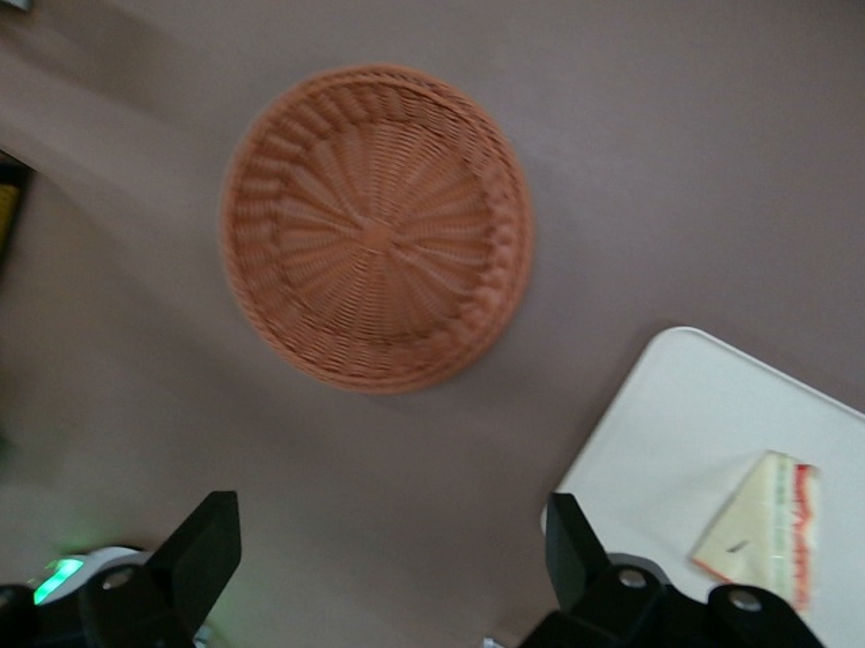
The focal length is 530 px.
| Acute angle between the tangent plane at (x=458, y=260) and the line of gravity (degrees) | 90 |
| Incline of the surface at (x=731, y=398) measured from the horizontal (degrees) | 1 |
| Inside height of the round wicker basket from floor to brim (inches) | 1.8 |
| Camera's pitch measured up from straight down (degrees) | 14 |
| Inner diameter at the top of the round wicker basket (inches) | 10.8 |
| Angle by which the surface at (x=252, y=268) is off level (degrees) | 57 |
